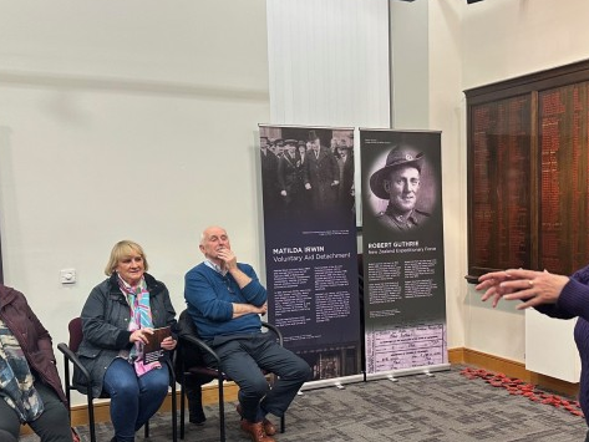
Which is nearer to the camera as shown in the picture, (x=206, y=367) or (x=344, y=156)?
(x=206, y=367)

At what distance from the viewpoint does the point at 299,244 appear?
196 inches

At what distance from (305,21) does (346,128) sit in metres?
1.12

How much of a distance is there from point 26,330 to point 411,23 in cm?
405

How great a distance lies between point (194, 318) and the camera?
13.6 ft

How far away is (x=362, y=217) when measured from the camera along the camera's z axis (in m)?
5.16

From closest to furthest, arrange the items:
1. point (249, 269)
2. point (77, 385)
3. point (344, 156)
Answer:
point (77, 385)
point (249, 269)
point (344, 156)

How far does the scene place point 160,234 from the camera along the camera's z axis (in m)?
4.87

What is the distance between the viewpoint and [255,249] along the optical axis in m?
5.14

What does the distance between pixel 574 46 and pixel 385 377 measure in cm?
293

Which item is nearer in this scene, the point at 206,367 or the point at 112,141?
the point at 206,367

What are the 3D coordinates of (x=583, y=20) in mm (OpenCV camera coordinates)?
(2029, -1410, 4456)

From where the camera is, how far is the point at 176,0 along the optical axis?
4977 millimetres

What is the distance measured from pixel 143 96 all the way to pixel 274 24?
135 cm

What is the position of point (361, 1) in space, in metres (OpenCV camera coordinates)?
(0.61, -1.96, 5.91)

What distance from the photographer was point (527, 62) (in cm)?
495

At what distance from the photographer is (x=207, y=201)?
16.4 feet

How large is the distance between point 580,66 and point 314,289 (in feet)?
8.29

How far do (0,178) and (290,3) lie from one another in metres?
2.68

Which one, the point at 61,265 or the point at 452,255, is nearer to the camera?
the point at 61,265

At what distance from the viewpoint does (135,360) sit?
377cm

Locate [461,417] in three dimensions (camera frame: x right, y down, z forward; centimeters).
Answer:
(112, 132, 419)

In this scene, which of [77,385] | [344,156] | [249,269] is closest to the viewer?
[77,385]
